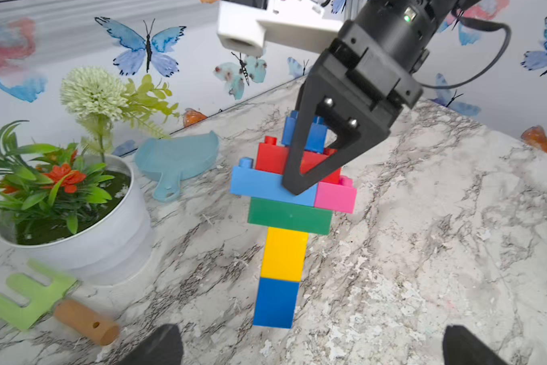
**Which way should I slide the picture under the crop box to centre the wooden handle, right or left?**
right

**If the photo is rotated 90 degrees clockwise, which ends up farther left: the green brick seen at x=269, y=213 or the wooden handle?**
the wooden handle

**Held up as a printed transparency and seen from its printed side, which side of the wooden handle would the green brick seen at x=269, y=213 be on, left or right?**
right

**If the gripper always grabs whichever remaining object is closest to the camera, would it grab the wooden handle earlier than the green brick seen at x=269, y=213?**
no

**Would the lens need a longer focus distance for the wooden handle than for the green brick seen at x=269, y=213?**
yes

